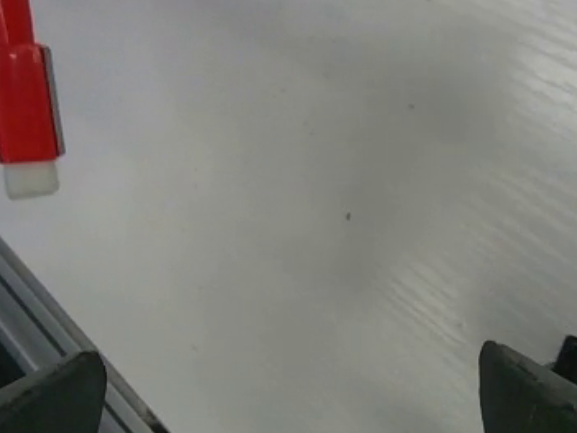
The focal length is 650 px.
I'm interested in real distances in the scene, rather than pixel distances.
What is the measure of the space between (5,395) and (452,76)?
6.60 inches

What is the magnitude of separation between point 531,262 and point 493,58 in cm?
6.6

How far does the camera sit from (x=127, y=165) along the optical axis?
0.321 m

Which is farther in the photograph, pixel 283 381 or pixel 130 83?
pixel 130 83

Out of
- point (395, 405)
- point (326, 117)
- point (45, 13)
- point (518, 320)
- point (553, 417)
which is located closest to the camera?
point (553, 417)

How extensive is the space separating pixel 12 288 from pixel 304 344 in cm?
21.3

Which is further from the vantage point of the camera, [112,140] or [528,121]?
[112,140]

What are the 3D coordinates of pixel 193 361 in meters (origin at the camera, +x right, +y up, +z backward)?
(-0.043, -0.065, -0.288)

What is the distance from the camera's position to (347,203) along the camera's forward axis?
241 mm

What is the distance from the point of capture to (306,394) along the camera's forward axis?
248 mm

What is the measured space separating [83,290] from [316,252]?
152 mm

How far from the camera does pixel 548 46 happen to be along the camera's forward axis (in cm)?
19.8

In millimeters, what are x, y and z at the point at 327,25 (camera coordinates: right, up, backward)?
(15, 71, -250)

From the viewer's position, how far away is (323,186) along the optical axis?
24.8cm

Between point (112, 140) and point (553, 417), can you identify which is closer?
point (553, 417)

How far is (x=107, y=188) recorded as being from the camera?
0.330 m

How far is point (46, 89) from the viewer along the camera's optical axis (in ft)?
0.445

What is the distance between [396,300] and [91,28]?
219mm

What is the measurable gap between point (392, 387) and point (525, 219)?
0.245 feet

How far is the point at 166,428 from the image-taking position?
0.297 m

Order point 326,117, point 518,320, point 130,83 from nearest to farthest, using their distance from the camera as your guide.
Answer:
point 518,320
point 326,117
point 130,83

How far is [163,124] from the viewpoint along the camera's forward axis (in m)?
0.306

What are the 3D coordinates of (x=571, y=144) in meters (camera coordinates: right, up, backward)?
(0.084, 0.021, -0.192)
